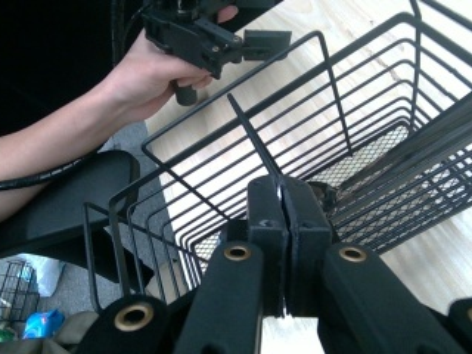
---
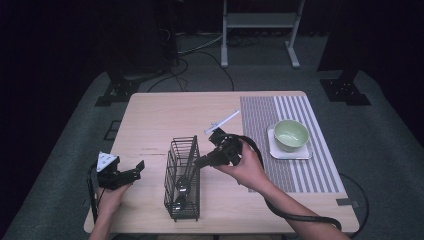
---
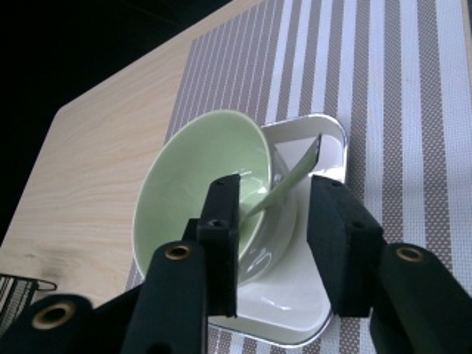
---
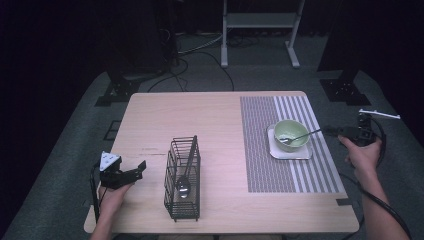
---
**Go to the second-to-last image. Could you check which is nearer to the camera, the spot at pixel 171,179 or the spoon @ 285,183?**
the spoon @ 285,183

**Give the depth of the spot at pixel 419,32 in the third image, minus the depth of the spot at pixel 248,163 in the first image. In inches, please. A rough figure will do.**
-4 inches

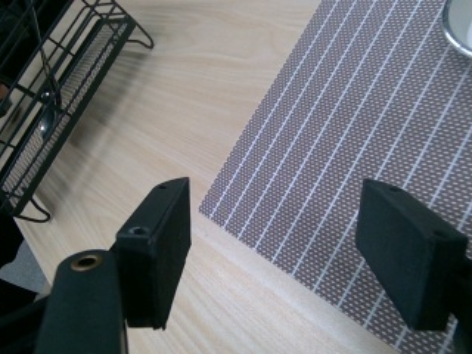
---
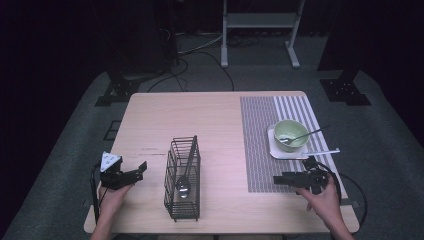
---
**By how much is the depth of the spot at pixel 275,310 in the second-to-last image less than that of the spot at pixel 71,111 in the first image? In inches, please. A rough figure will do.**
7 inches

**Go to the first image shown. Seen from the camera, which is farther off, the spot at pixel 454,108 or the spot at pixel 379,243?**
the spot at pixel 379,243

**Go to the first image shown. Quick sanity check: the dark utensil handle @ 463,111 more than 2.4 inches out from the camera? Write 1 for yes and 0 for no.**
1

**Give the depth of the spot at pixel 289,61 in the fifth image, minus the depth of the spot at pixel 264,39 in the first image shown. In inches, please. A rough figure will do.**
-2 inches

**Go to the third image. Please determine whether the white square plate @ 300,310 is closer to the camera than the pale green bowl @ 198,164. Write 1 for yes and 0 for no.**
1

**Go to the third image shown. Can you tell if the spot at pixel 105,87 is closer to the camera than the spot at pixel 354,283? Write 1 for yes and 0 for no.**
0

